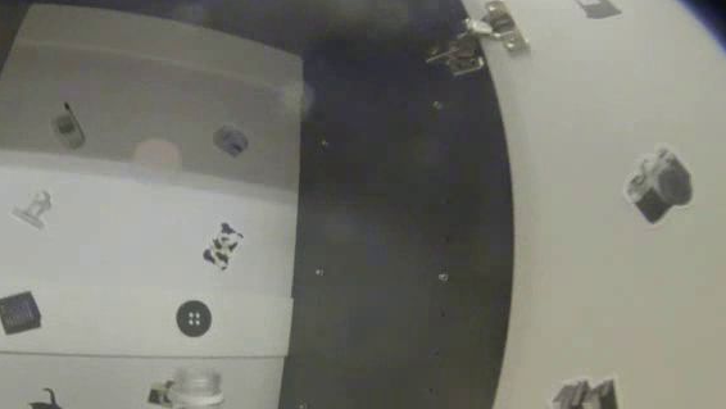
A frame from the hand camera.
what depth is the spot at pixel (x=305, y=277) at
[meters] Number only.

0.460

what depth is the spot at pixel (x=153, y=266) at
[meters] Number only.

0.364

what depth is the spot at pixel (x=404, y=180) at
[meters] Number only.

0.385

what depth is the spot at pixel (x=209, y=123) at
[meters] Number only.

0.452

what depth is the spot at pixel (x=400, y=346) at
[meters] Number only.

0.337

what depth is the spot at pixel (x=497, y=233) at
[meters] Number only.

0.300

